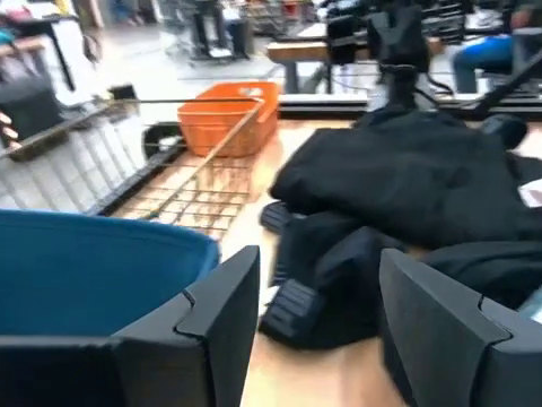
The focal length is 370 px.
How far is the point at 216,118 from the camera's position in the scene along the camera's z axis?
1.872 feet

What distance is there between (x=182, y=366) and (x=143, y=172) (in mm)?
548

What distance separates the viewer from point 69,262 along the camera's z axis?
23.7 centimetres

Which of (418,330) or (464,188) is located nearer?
(418,330)

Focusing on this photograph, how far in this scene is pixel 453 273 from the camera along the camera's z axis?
0.798 ft

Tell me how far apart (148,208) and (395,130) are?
0.366 m

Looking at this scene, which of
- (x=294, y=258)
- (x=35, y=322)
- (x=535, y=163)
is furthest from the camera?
(x=535, y=163)

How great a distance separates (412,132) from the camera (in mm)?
516

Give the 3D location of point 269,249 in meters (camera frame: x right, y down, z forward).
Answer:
(-0.001, 0.050, 0.400)

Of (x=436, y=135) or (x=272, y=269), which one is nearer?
(x=272, y=269)

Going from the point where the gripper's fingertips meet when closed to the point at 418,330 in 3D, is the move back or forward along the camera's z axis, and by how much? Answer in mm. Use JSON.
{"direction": "back", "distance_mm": 29}

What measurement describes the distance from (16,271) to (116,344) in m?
0.268

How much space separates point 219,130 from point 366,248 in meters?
0.385

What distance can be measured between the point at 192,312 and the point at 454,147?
0.489m

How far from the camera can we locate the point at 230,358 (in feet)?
0.240

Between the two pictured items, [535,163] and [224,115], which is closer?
[535,163]

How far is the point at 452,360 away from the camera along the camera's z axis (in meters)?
0.067

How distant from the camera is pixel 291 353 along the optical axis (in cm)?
28.3

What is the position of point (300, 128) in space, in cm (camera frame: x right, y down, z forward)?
(6.0, -14.8, 72.3)

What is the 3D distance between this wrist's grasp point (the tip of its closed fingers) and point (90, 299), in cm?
18.7

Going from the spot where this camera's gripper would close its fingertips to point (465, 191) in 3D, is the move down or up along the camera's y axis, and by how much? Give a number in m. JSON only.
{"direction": "up", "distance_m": 0.033}

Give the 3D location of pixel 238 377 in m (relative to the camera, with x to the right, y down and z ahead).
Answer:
(-0.007, 0.038, 0.081)

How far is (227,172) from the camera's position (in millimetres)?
580

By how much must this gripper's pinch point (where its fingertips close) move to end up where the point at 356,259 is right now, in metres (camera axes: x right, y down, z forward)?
(0.044, 0.019, 0.142)

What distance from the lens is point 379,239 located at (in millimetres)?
281

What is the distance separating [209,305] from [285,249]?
0.290 metres

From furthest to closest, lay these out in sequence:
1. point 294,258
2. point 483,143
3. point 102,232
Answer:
point 483,143
point 294,258
point 102,232
